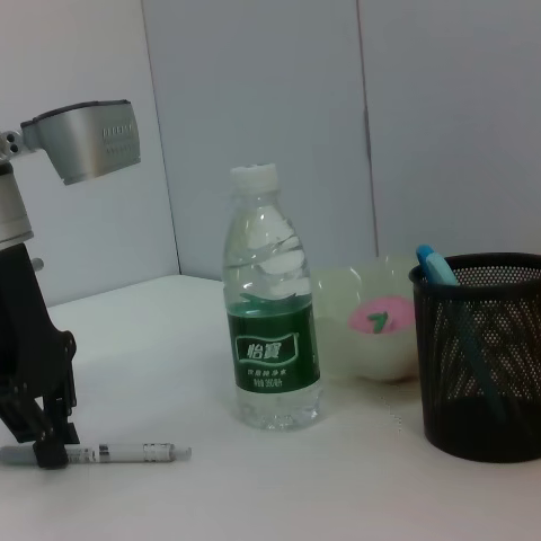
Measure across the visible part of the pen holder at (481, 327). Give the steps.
Actual size ≈ 12.7 cm
Edges: (477, 255), (477, 460)
Size in pixels = 460 - 255 = 205 px
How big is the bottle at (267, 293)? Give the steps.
Actual size ≈ 17.7 cm
Edges: (255, 166), (281, 429)
Size in pixels = √((281 - 255)² + (429 - 166)²) = 264 px
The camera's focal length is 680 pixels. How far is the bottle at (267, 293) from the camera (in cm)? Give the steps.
Distance from the camera = focal length × actual size / size in pixels = 680 × 17.7 / 264 = 45.6 cm
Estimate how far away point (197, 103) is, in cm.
90.1
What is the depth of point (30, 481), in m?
0.440
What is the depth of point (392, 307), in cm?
51.2
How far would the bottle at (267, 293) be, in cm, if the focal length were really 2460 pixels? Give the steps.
Distance from the camera = focal length × actual size / size in pixels = 2460 × 17.7 / 264 = 164.9 cm
